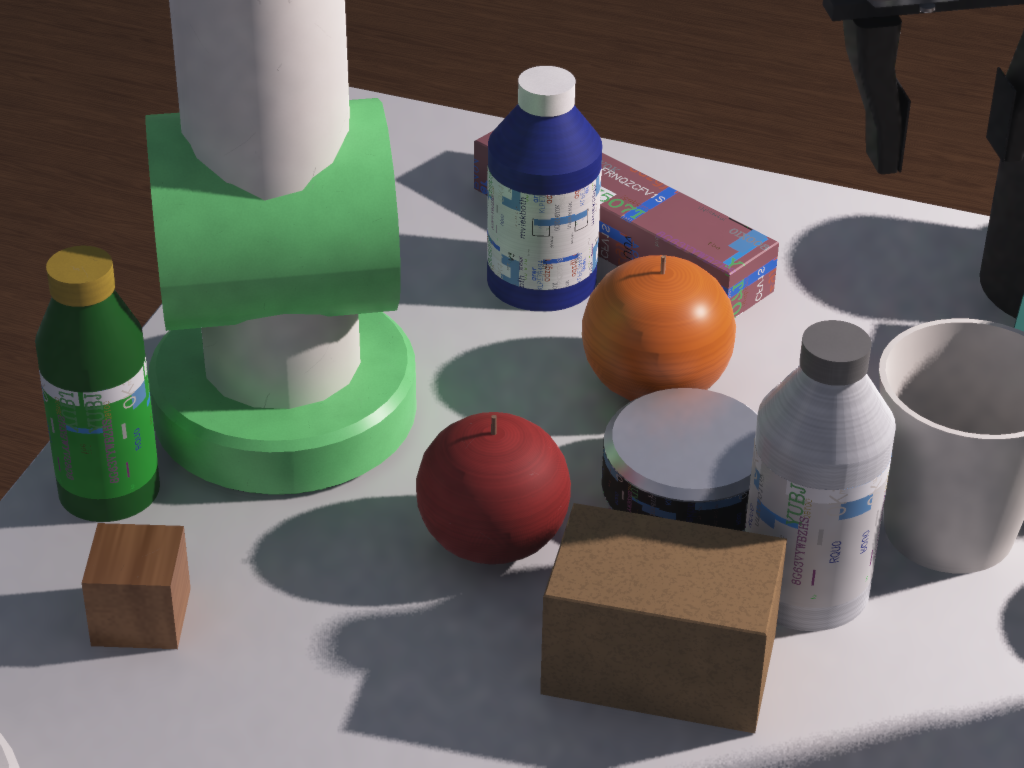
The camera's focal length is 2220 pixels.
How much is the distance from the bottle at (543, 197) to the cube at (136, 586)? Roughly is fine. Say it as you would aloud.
Thirty-two centimetres.
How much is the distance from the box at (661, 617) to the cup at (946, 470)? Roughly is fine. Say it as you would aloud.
Sixteen centimetres.
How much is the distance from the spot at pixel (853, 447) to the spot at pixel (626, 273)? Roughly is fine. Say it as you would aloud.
Twenty-one centimetres.
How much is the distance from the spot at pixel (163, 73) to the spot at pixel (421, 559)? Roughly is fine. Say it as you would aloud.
One hundred eighty-nine centimetres.
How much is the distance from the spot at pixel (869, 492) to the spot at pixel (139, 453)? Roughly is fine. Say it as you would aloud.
Thirty-five centimetres.
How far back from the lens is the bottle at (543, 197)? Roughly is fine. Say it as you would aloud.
One hundred eighteen centimetres.
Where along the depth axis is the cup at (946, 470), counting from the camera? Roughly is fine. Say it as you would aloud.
One hundred one centimetres.
